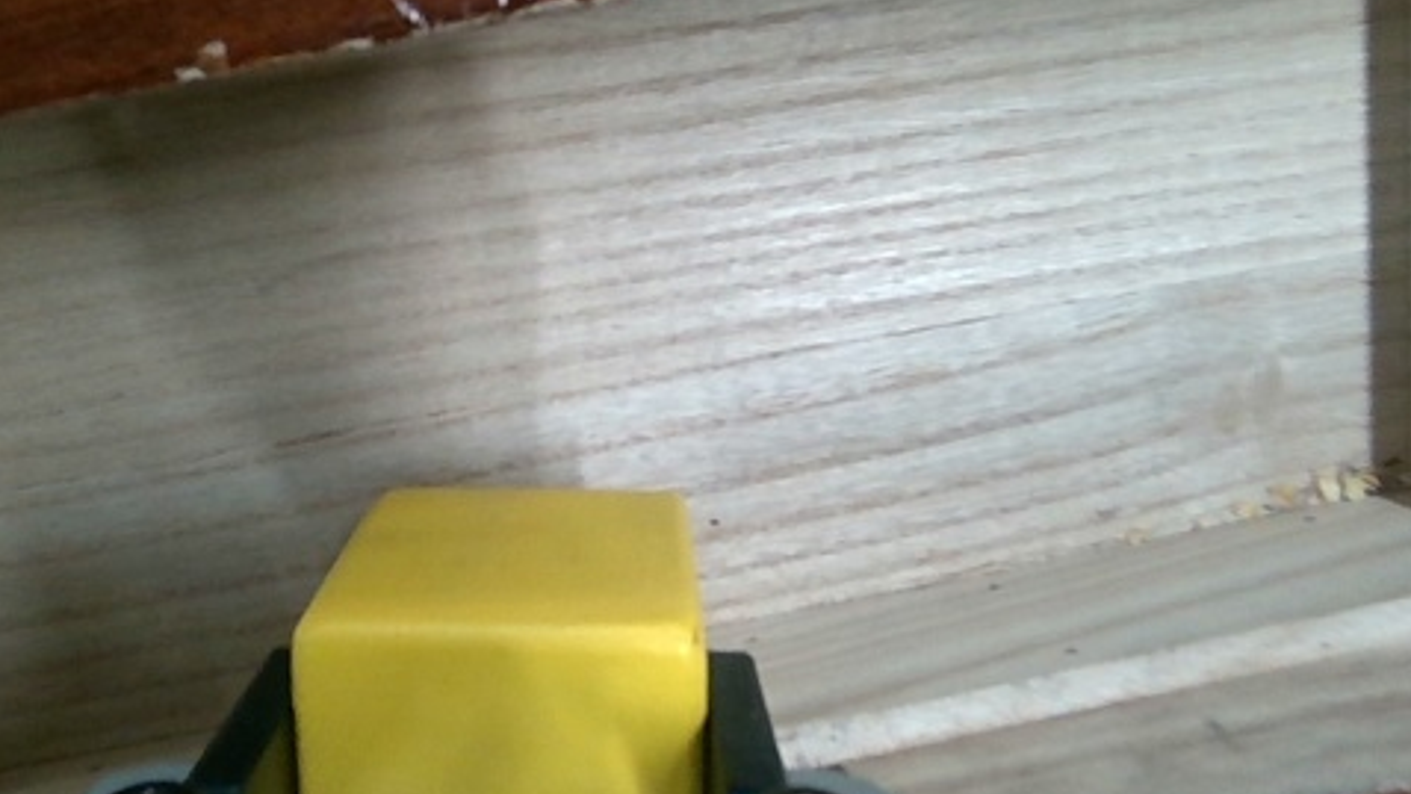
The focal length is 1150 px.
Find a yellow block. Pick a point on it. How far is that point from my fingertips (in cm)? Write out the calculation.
Where the fingertips would meet: pixel (516, 715), depth ≈ 16.4 cm
Yellow block: pixel (503, 656), depth ≈ 13.2 cm
Forward = object depth - fingertip depth = 13.2 - 16.4 = -3.2 cm
Right of the fingertips ≈ 0.1 cm
Down from the fingertips ≈ -1.8 cm
Total distance = sqrt(forward^2 + right^2 + down^2) = sqrt((-3.2)^2 + 0.1^2 + (-1.8)^2) = 3.7 cm
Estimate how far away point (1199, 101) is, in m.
0.225
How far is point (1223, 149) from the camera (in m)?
0.227
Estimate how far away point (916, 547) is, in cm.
23.5
